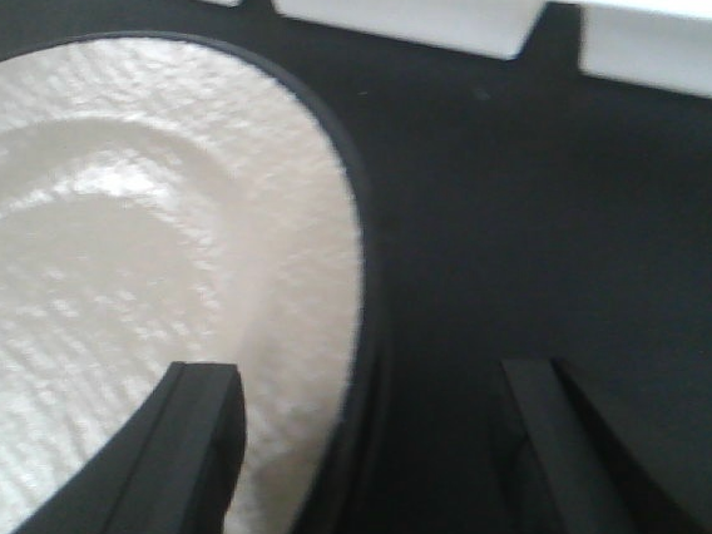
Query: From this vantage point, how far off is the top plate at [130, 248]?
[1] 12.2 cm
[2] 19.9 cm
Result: 2
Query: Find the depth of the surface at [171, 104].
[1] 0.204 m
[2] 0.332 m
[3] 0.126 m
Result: 1
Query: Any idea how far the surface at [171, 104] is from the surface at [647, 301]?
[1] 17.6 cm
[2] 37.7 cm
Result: 1
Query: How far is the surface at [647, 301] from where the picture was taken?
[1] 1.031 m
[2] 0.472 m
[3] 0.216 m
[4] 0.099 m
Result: 3
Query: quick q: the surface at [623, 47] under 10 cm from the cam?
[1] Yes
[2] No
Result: 2
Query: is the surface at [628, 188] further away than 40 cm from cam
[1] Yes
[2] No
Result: 2
